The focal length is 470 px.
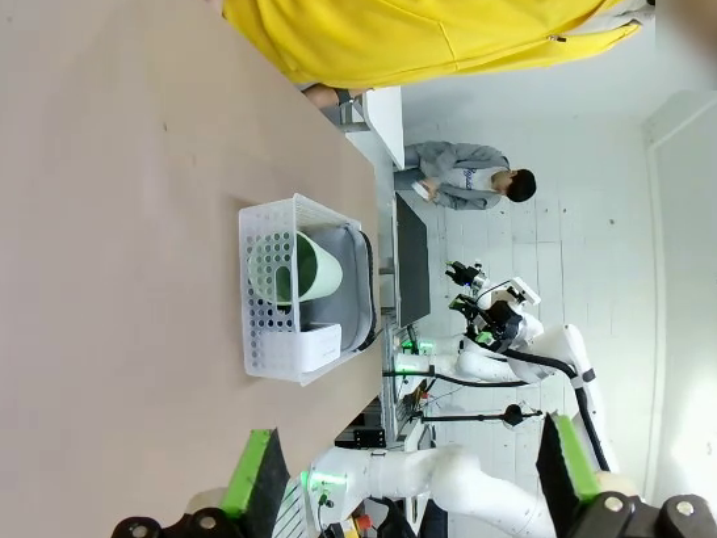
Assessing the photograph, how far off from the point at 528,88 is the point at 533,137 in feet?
2.026

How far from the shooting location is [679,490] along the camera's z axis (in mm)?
2730

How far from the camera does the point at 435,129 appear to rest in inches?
167.78

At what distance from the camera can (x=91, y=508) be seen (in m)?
0.281

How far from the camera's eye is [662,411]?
3210 millimetres

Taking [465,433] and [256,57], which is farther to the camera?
[465,433]

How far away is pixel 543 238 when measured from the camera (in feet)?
12.550

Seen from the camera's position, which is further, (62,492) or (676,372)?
(676,372)

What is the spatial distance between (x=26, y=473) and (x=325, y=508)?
0.921m

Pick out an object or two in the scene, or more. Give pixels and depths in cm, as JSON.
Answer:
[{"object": "basket", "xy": [260, 361], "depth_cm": 52.9}]

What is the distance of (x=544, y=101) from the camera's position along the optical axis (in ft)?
11.737

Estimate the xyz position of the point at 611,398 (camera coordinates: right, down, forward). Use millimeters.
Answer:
(2098, 1051, 3448)

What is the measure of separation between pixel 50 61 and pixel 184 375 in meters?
0.302

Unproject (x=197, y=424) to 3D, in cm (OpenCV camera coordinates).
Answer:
(-16.1, 15.1, 43.5)

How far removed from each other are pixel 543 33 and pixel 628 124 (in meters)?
3.798

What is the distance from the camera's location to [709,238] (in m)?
2.573

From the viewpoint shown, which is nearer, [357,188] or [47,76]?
[47,76]

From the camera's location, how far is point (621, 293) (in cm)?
350.8
